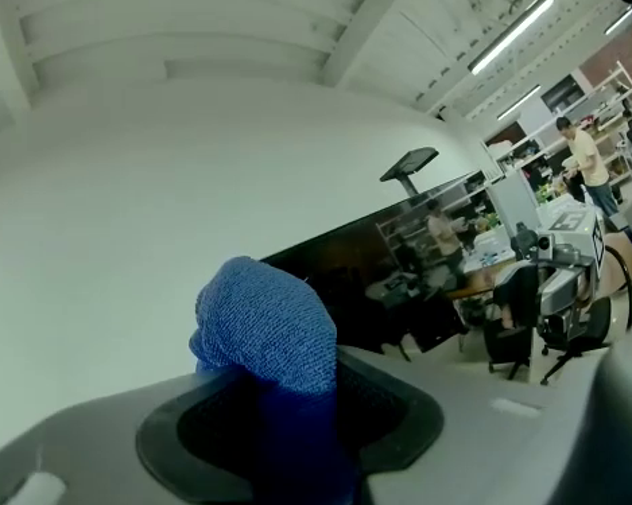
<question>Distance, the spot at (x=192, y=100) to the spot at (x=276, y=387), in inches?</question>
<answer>42.2 inches</answer>
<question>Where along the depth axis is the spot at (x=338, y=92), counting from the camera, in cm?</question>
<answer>128.0 centimetres</answer>
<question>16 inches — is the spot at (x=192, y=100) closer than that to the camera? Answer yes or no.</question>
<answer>no</answer>
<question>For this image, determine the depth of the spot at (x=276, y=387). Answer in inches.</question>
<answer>3.1 inches</answer>
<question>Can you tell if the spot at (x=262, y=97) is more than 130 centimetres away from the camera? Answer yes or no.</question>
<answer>no</answer>
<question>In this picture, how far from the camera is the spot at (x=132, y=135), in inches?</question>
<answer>19.4 inches</answer>
